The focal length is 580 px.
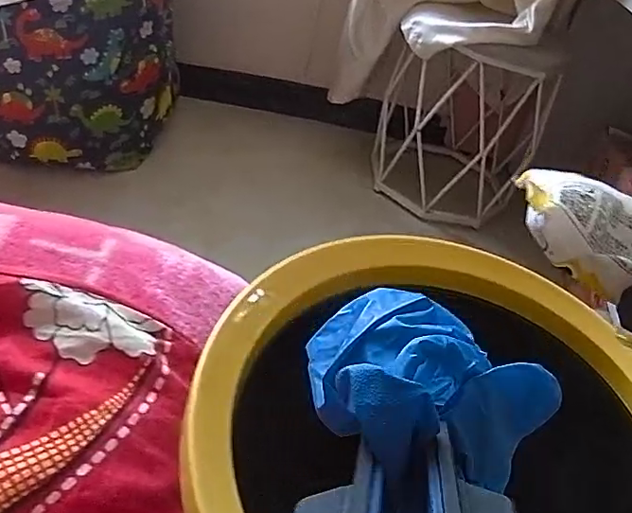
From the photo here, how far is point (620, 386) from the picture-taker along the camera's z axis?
0.301m

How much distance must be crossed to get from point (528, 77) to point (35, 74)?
3.186 feet

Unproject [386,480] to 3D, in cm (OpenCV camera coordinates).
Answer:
(1.2, 4.1, 10.1)

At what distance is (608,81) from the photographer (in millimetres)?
1232

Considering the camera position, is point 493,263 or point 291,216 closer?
point 493,263

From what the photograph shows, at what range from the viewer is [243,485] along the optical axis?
21.3 centimetres

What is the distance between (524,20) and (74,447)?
3.441 ft

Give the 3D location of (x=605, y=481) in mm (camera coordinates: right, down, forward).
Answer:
(172, 134, 301)

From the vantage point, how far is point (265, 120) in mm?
1476

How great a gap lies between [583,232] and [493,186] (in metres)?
1.190

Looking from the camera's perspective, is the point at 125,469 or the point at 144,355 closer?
the point at 125,469

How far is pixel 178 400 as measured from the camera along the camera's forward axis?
27.4cm

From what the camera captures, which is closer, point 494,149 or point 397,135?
point 494,149

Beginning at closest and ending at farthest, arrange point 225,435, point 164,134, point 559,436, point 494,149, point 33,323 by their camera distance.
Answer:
point 225,435 → point 33,323 → point 559,436 → point 494,149 → point 164,134

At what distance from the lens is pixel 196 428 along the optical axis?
0.666 ft

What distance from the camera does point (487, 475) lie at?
0.369ft

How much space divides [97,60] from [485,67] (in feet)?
2.478

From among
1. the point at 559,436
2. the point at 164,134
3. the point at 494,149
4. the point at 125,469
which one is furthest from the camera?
the point at 164,134

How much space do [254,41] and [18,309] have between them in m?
1.258

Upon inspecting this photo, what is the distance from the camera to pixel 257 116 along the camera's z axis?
148.1 centimetres

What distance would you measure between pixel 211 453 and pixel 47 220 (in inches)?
8.70

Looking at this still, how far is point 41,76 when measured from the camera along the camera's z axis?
1005 millimetres

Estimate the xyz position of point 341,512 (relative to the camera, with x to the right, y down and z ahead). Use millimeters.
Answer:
(3, 42, 89)
